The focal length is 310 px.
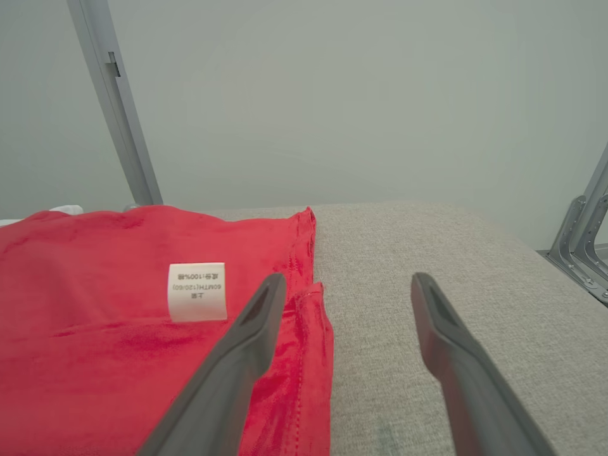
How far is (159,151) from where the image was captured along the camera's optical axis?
2.017 ft

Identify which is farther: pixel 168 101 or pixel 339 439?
pixel 168 101

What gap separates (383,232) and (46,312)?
0.260 m

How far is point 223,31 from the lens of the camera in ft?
1.737

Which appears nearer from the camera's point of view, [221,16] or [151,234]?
[151,234]

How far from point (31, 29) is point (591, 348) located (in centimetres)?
79.1

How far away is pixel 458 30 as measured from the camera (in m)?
0.533

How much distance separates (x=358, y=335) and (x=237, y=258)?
11.6 cm

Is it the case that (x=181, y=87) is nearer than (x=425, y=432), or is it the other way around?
(x=425, y=432)

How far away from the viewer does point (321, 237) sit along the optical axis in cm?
29.2

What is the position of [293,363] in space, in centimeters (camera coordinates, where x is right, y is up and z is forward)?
(-0.6, -7.0, 15.8)

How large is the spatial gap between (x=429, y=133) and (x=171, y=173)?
1.670 ft

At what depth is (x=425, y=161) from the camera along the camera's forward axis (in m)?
0.644

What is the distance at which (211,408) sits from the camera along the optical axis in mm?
61

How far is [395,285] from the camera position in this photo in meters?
0.223

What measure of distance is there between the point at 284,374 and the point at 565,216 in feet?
2.952

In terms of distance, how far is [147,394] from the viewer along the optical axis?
14.9 cm

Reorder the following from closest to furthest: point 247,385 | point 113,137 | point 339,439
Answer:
point 247,385 → point 339,439 → point 113,137

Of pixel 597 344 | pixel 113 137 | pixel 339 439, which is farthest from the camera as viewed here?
pixel 113 137

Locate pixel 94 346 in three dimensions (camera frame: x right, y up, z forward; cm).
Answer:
(-10.8, -6.2, 16.9)

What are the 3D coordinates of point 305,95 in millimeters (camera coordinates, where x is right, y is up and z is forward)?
(5, 234, 578)

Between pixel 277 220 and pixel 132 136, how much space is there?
44.4cm

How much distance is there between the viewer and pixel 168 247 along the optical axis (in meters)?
0.263
